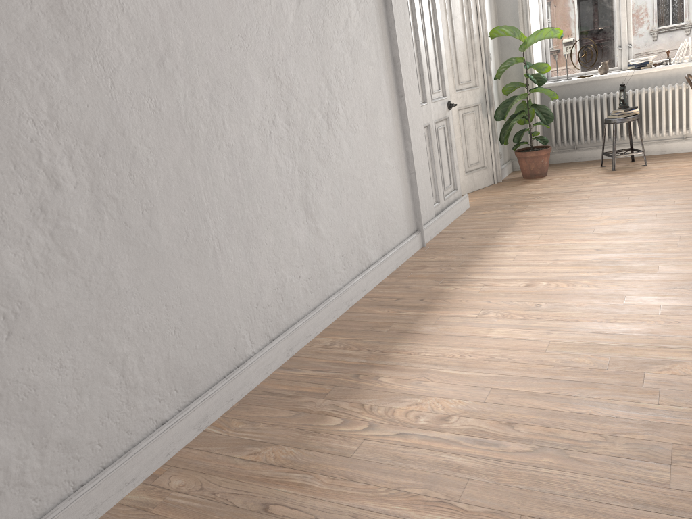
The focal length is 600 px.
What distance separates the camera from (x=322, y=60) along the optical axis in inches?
140

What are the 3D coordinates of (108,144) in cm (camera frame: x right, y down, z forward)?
(-89, -45, 225)

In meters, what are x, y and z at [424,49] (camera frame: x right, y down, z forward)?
(0.65, -1.78, 4.97)

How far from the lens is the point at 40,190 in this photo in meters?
2.01

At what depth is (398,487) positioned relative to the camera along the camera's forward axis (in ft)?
6.72

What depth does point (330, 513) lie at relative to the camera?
1.98 m

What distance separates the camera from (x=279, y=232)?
3.17 m

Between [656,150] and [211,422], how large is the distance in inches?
237

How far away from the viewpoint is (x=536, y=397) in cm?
243

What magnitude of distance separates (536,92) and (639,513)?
592 centimetres

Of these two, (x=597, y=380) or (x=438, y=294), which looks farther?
(x=438, y=294)

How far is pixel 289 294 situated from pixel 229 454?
104 cm

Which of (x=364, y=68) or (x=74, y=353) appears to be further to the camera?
(x=364, y=68)

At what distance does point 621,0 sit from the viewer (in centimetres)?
654

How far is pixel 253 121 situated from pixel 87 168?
102 centimetres

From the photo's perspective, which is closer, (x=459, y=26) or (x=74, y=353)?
(x=74, y=353)

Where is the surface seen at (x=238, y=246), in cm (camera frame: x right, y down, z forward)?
(-52, -9, 289)

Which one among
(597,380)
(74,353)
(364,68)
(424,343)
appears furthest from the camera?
(364,68)

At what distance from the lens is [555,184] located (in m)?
6.15

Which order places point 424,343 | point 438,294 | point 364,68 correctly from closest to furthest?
point 424,343
point 438,294
point 364,68

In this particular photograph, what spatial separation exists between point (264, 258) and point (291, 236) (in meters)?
0.27

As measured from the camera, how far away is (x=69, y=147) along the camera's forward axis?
211cm

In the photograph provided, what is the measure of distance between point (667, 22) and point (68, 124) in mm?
6556
